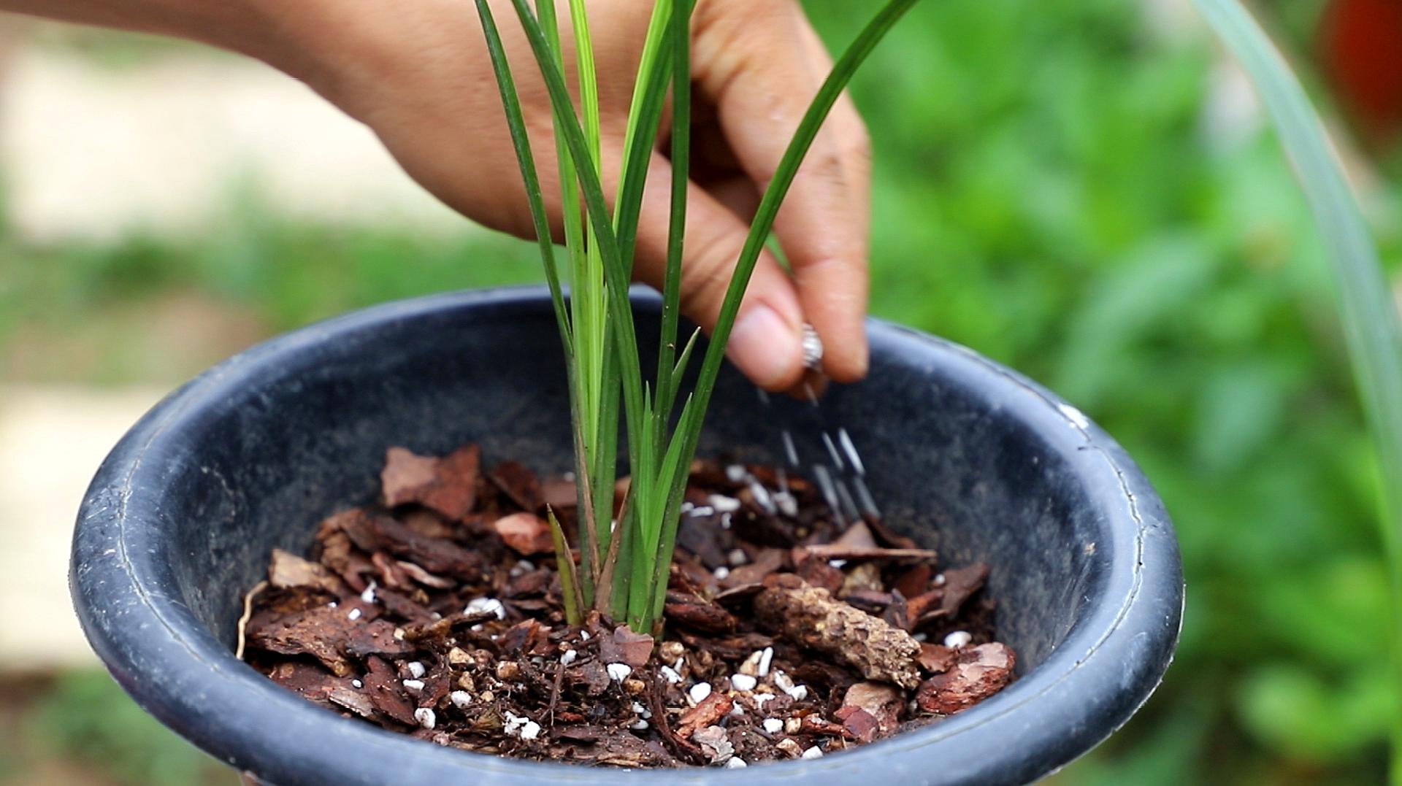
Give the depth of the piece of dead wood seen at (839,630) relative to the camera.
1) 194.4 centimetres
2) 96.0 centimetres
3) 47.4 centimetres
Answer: 3
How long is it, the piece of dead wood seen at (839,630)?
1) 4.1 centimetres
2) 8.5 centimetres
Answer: 1
